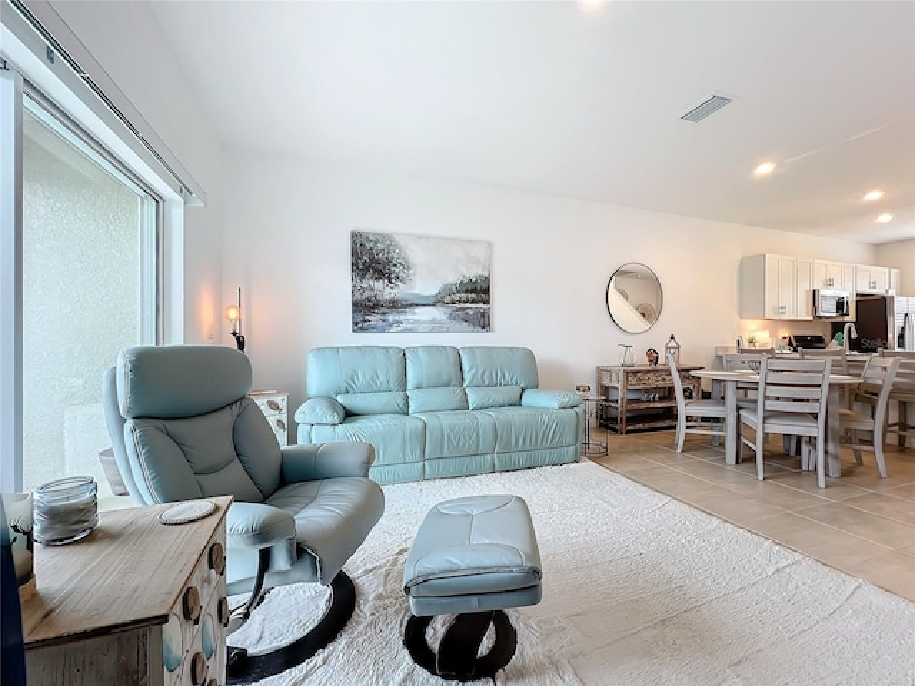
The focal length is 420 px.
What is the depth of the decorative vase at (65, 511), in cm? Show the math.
Edge pixels: (65, 478), (65, 544)
Actual size ≈ 14.0 cm
Apparent size = 544 - 478 = 66 px
Depth = focal length * actual size / apparent size = 420 * 14.0 / 66 = 89.1 cm
